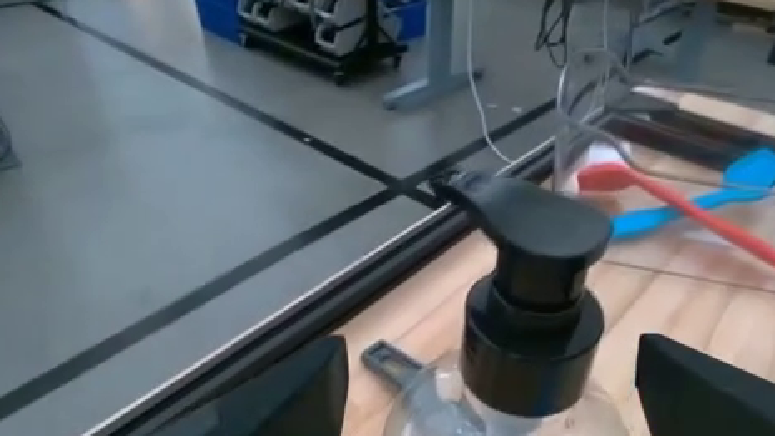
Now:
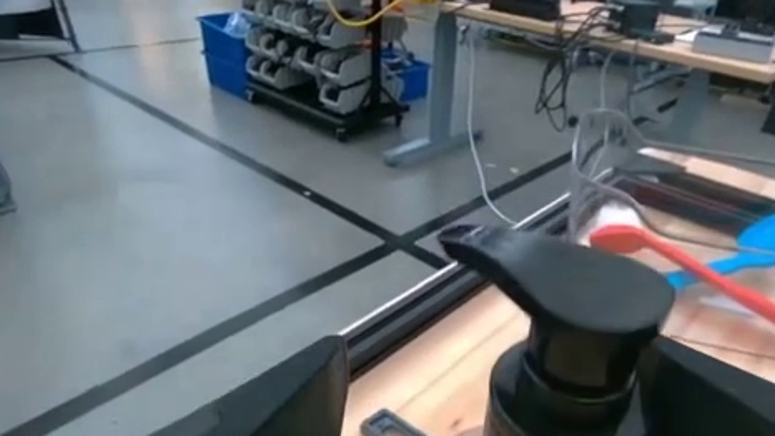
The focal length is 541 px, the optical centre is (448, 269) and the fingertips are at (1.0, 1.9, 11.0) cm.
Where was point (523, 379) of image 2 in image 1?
[492, 300]
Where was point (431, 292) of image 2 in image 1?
[425, 232]
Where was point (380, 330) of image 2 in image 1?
[377, 269]
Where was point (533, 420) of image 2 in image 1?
[501, 334]
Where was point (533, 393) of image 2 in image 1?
[500, 312]
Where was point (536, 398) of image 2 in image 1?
[503, 316]
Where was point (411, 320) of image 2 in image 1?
[408, 258]
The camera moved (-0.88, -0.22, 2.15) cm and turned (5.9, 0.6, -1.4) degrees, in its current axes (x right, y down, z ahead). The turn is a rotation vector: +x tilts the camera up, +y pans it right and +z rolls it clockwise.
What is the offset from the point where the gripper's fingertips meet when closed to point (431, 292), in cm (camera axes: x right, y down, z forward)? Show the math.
In image 1: (425, 232)
Lens distortion: small
With the camera's turn undone = (425, 232) rotated by (-5.9, -0.6, 1.4) degrees = (420, 287)
Shift in x = 420 - 431 = -11 px
Pixels from centre = 420 - 448 = -28 px
Depth = (focal length * move right - pixels from centre * move ahead) / shift = (541 * (-0.88) - (-28) * 2.15) / (-11) = (-476.08 - (-60.2)) / (-11) = -415.88 / (-11) = 37.8 cm
Right of the camera = (x - centre x) * depth / focal length = (431 - 448) * 37.8 / 541 = -1.2 cm
Down from the camera = (y - centre y) * depth / focal length = (292 - 269) * 37.8 / 541 = 1.6 cm
Offset = (right, down, depth) - fingertips = (-1.2, 1.6, 37.8) - (1.0, 1.9, 11.0) = (-2.2, -0.3, 26.8) cm
Would the fingertips close on that exact spot? no
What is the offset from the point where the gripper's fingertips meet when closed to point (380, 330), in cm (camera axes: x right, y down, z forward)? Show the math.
In image 1: (377, 269)
Lens distortion: small, but there's too little parallax to triangulate reliably
Depth by eye: about 34.3 cm
Right of the camera = (x - centre x) * depth / focal length = (380 - 448) * 34.3 / 541 = -4.3 cm
Down from the camera = (y - centre y) * depth / focal length = (330 - 269) * 34.3 / 541 = 3.9 cm
Offset = (right, down, depth) - fingertips = (-4.3, 3.9, 34.3) - (1.0, 1.9, 11.0) = (-5.3, 2.0, 23.3) cm
Would the fingertips close on that exact spot? no
